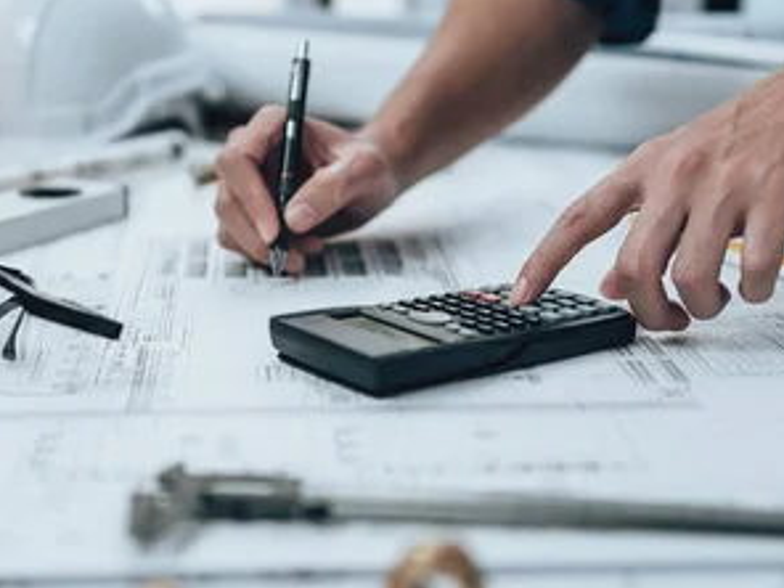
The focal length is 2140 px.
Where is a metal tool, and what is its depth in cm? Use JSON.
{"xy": [435, 509], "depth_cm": 81.6}
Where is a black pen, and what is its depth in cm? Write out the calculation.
Location: (290, 154)
Edges: (276, 274), (305, 41)
Apparent size = sqrt((305 - 276)^2 + (274 - 41)^2) = 235 px
Real size ≈ 13.0 cm
Depth = focal length * real size / apparent size = 2140 * 13.0 / 235 = 118.4 cm
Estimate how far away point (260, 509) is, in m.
0.820
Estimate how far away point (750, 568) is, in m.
0.795
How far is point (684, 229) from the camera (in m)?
1.002
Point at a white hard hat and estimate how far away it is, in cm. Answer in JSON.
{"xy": [72, 49], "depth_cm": 155.7}
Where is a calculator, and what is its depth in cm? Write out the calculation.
Location: (446, 337)
Edges: (276, 350), (634, 324)
Apparent size = sqrt((634 - 276)^2 + (350 - 324)^2) = 359 px
Real size ≈ 16.3 cm
Depth = focal length * real size / apparent size = 2140 * 16.3 / 359 = 97.2 cm
